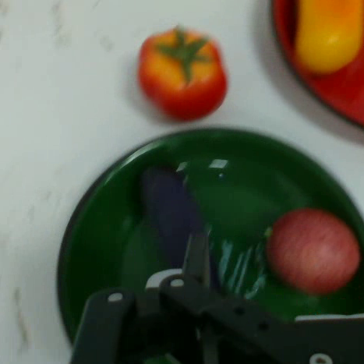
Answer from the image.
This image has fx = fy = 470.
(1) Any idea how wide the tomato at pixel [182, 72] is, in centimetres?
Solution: 6.5 cm.
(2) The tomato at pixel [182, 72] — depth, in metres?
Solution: 0.356 m.
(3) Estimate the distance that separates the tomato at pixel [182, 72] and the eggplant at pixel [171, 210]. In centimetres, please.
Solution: 10.8 cm.
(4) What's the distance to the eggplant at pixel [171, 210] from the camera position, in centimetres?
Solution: 32.5 cm.
